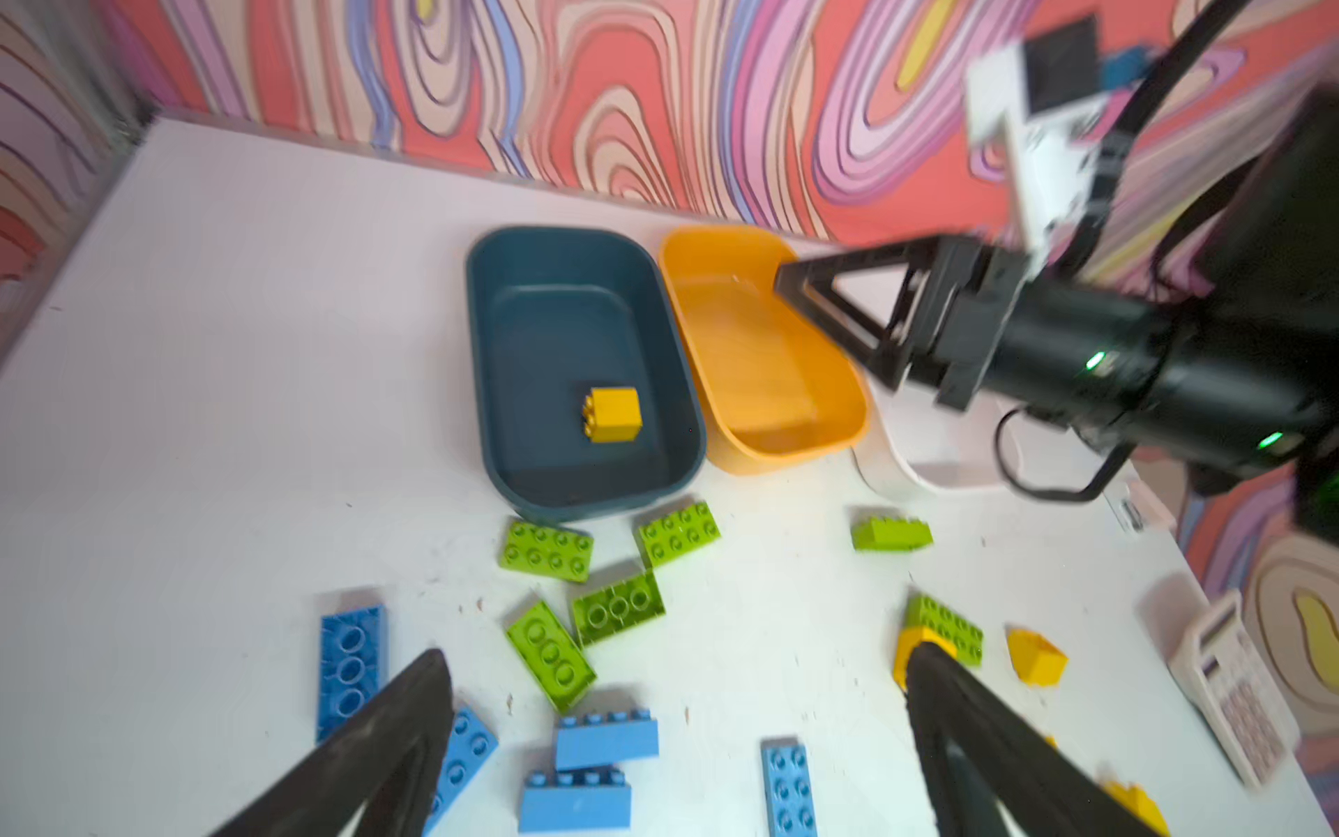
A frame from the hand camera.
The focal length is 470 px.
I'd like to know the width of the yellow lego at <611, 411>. 4.7 cm, roughly.
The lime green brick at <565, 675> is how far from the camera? It's 31.7 cm away.
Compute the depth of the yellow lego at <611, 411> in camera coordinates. I'd estimate 38.7 cm.
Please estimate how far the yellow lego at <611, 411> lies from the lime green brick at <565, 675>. Straight line: 18.3 cm.
